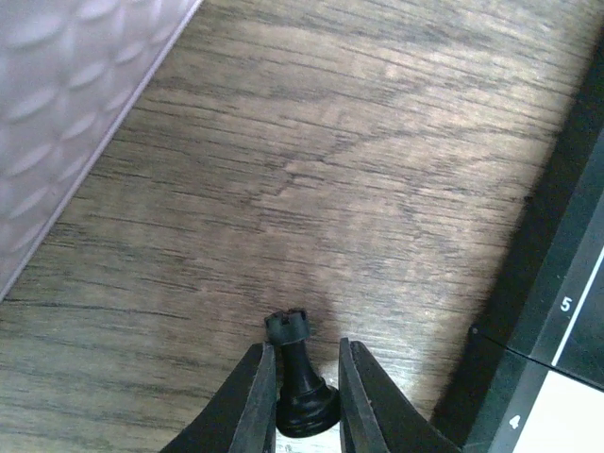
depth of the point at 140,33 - 70 millimeters.
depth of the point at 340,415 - 92 millimeters.
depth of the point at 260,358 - 81 millimeters.
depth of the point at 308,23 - 94 millimeters.
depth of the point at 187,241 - 92 millimeters.
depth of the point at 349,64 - 96 millimeters.
